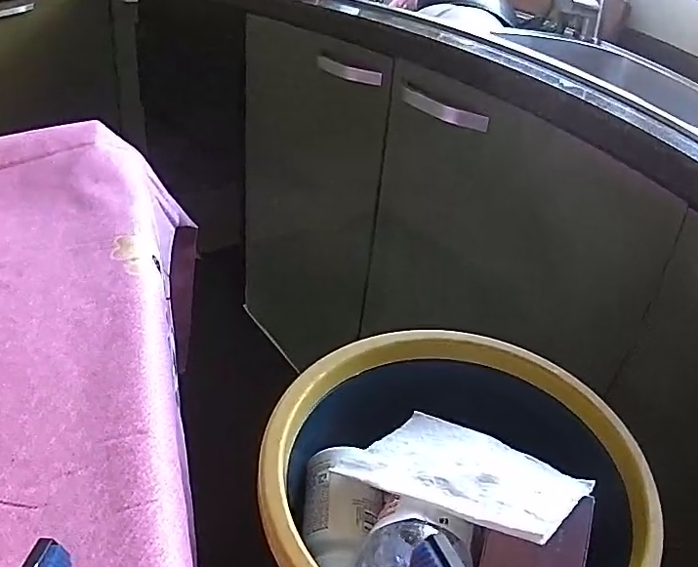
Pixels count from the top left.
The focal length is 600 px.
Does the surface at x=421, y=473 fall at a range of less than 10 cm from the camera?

No

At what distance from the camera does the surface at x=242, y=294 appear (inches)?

56 in

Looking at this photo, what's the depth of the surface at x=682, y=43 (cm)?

88 cm

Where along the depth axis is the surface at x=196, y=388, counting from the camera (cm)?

116 cm

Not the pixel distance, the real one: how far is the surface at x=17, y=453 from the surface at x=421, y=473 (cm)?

20 cm

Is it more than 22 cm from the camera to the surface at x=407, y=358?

Yes

